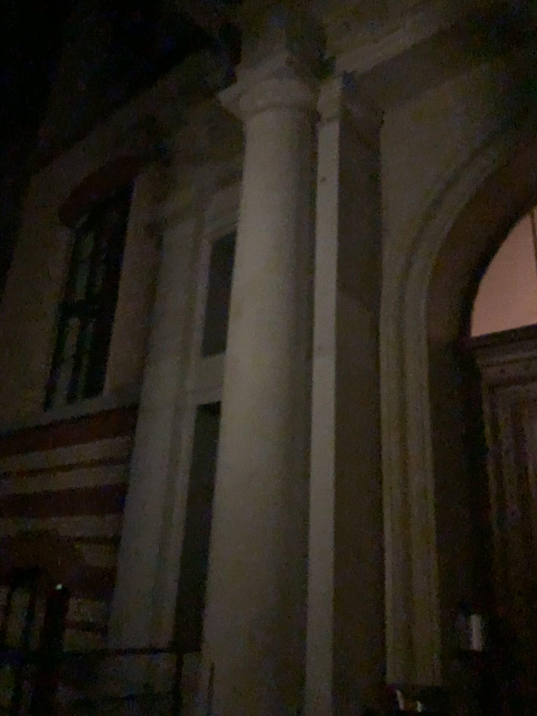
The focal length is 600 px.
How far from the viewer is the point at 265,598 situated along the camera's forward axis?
345 centimetres

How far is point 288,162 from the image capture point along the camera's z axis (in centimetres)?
451

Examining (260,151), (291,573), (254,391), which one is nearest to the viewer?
(291,573)

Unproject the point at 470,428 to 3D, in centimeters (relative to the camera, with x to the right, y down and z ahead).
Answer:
(144, 55, 431)

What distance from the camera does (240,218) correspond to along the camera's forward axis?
453 centimetres

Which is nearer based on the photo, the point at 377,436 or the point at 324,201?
the point at 377,436

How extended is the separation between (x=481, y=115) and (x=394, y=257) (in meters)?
1.22

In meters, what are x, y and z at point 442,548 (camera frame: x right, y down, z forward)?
(1.15, 1.30, 3.97)

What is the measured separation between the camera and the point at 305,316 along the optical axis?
418cm

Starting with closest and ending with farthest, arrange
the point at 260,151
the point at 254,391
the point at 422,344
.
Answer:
the point at 254,391
the point at 422,344
the point at 260,151

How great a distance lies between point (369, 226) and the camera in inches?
189

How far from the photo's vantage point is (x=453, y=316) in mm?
4617

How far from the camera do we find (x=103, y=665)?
2.95 meters

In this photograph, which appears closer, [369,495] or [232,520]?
[232,520]

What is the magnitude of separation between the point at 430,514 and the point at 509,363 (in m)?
1.30

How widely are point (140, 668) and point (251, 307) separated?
2.26m

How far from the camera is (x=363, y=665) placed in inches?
144

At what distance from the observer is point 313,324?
420cm

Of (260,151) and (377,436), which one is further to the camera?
(260,151)

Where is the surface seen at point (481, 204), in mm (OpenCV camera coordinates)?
(1589, -1088, 4496)

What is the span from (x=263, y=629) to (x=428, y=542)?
47.2 inches

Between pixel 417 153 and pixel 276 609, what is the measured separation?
355 centimetres

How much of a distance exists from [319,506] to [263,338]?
44.8 inches
